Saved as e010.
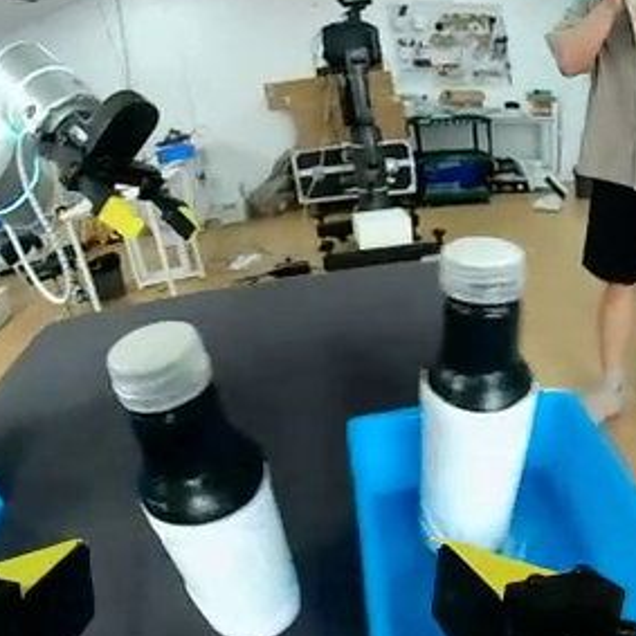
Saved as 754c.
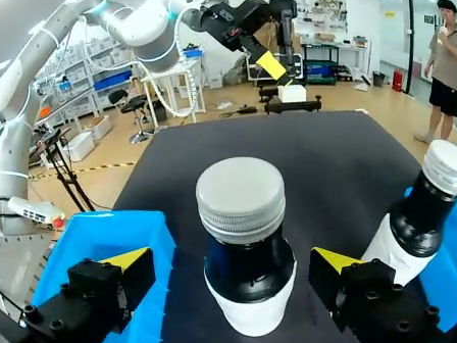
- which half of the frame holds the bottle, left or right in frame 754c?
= right
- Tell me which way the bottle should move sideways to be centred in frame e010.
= right
